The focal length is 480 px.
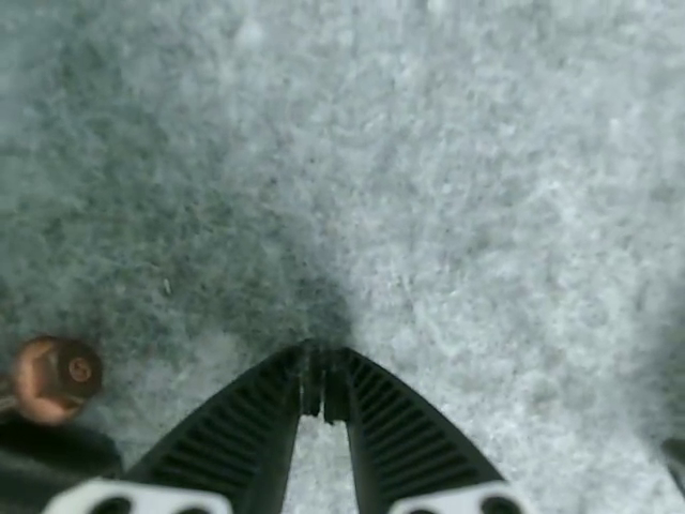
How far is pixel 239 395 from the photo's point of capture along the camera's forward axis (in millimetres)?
105

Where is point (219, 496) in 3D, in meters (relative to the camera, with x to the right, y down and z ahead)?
(-0.024, 0.041, 0.084)

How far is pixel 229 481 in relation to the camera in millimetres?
88

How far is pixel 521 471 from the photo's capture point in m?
0.169

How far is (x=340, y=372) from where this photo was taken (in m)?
0.120

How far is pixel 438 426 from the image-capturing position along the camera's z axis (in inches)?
3.89

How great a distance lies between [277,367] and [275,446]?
0.069ft

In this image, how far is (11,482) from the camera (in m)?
0.124

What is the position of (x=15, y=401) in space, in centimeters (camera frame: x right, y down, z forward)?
(-9.7, 4.1, 13.7)

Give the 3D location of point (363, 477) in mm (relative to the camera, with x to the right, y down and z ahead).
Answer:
(1, 44, 96)

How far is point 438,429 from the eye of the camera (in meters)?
0.098

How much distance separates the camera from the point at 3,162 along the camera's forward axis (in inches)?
6.16

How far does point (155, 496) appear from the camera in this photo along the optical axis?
0.080 meters
